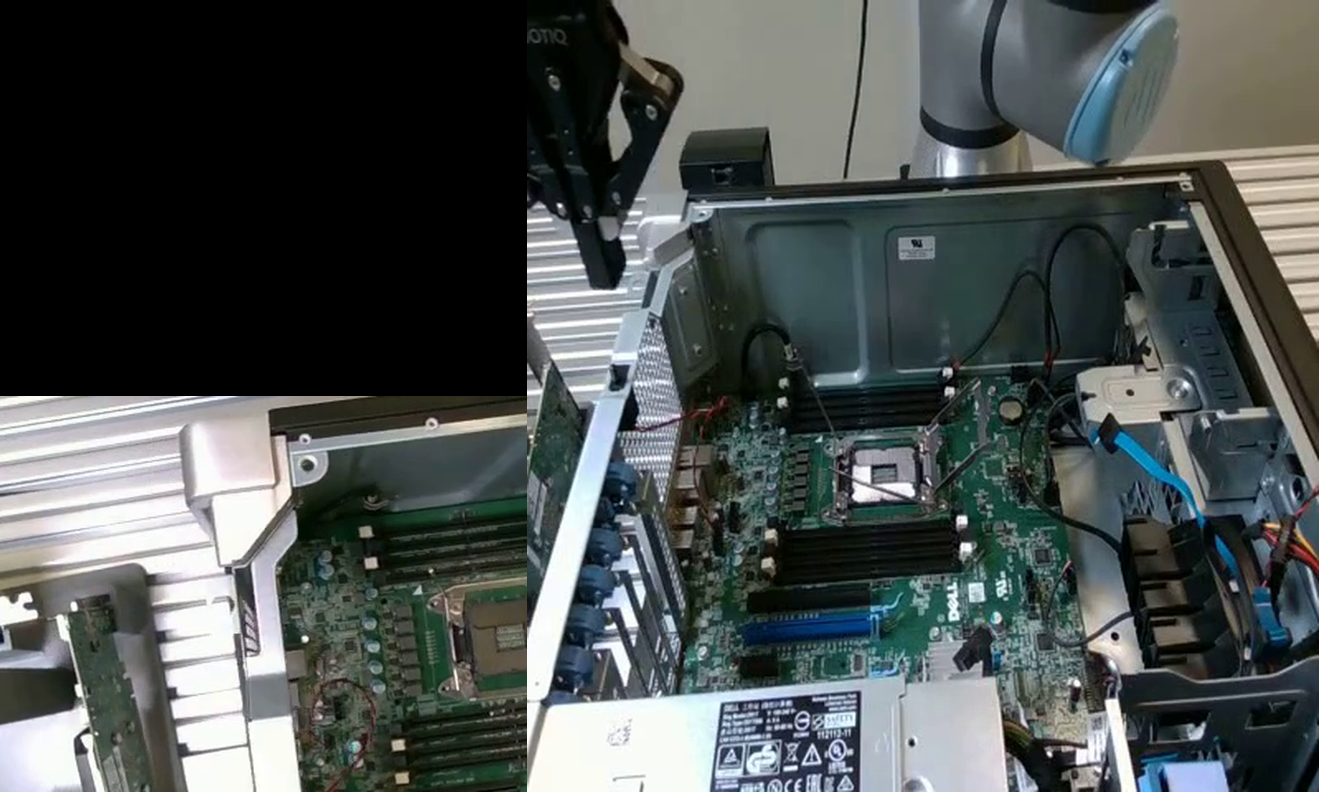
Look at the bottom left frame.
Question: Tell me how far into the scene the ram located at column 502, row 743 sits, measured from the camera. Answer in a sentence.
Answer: The ram located at column 502, row 743 sits 34.1 centimeters from the camera.

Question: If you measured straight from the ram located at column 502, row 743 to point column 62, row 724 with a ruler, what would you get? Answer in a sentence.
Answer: From the ram located at column 502, row 743 to point column 62, row 724 it is 29.3 centimeters.

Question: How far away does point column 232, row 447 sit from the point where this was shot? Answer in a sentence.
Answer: The range from the camera to point column 232, row 447 is 21.7 centimeters.

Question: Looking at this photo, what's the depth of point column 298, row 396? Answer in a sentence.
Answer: Point column 298, row 396 appears at a camera distance of 39.6 centimeters.

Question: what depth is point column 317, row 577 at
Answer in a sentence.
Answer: Point column 317, row 577 appears at a camera distance of 36.3 centimeters.

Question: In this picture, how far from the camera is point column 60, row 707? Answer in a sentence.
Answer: The camera is separated from point column 60, row 707 by 35.1 centimeters.

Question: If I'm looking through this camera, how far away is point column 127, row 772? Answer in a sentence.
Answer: Looking through the camera, point column 127, row 772 is about 31.4 centimeters away.

